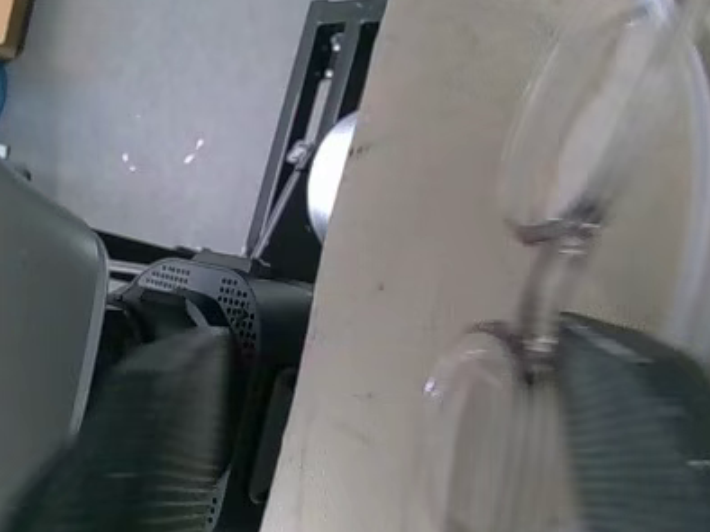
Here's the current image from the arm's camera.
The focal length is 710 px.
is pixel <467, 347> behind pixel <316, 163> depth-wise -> no
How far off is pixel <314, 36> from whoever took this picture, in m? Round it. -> around 1.03m
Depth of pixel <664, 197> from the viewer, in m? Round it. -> around 0.11m
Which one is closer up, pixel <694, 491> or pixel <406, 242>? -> pixel <694, 491>
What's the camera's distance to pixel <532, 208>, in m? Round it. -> around 0.13m
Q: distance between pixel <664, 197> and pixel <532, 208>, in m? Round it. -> around 0.02m
